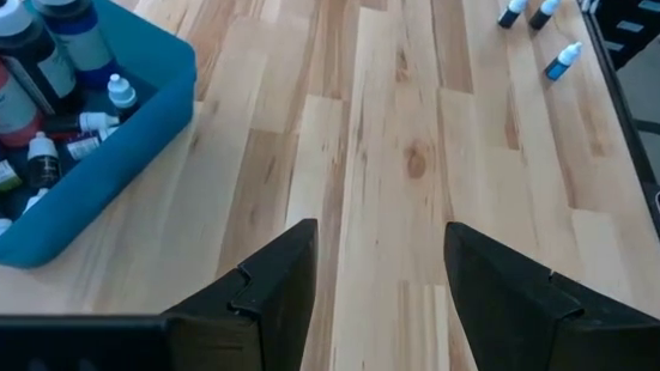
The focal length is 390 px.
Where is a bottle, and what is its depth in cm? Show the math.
Position in the image: (61, 1)
Endpoints: (51, 30), (92, 6)
Size in the image = sqrt((92 - 51)**2 + (30 - 6)**2) = 48 px
Physical size ~ 3.2 cm
Depth = focal length * physical size / size in the image = 390 * 3.2 / 48 = 26.0 cm
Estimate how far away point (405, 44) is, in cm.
45.1
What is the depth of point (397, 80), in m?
0.419
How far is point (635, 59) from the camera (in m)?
2.126
